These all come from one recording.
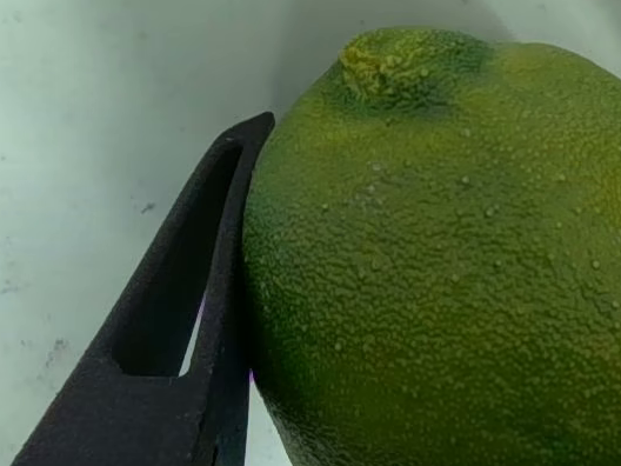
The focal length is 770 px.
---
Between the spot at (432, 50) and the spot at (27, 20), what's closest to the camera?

The spot at (432, 50).

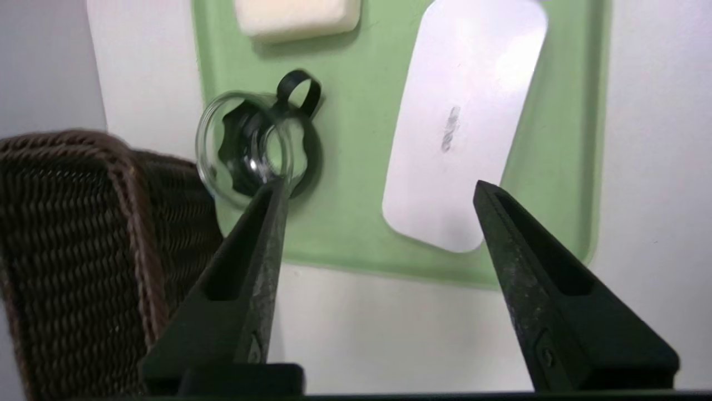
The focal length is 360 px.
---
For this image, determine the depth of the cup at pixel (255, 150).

25.5cm.

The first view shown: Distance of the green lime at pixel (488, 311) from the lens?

8.0cm.

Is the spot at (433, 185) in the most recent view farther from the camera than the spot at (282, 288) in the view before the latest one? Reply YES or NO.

YES.

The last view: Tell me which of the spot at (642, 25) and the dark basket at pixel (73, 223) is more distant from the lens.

The dark basket at pixel (73, 223).

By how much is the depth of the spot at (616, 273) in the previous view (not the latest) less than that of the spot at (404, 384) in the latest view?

18.0cm.

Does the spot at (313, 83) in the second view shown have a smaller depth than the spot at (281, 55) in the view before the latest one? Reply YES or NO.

NO.

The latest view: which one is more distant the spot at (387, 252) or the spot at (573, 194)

The spot at (387, 252).

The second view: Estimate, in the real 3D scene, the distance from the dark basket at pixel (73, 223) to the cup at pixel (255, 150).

21.6cm.

